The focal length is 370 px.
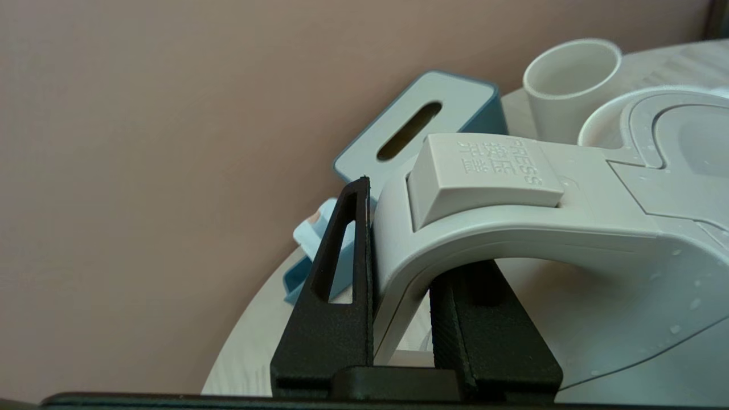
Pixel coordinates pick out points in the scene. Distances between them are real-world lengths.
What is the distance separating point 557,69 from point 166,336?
1.970 ft

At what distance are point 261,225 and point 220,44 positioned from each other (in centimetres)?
22.9

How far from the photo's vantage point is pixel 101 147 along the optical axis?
0.36 metres

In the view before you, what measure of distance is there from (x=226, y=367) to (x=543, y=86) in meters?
0.48

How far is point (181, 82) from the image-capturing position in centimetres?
36.1

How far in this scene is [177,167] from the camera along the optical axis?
406mm

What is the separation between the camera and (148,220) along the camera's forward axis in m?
0.43

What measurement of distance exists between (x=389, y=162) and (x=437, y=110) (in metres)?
0.08

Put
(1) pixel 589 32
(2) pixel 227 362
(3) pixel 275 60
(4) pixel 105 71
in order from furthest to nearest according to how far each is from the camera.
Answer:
(1) pixel 589 32 > (2) pixel 227 362 > (3) pixel 275 60 > (4) pixel 105 71

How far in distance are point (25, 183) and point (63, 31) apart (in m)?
0.15

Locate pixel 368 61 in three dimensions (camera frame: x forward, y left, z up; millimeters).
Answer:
(430, -3, 170)

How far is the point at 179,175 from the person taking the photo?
412 millimetres

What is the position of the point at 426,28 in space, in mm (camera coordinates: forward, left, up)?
(439, -72, 212)

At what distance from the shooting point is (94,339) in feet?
1.60

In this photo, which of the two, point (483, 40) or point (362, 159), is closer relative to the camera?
point (362, 159)

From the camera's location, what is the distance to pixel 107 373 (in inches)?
20.80

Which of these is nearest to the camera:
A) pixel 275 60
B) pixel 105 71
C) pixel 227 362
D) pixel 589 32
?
pixel 105 71

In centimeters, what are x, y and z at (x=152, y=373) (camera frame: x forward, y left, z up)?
(56.5, 32.6, -25.3)

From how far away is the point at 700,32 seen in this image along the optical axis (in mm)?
651

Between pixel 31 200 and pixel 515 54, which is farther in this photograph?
pixel 515 54

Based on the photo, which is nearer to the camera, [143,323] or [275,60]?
[275,60]

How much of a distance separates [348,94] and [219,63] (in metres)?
0.15

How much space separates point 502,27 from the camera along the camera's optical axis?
0.48 m
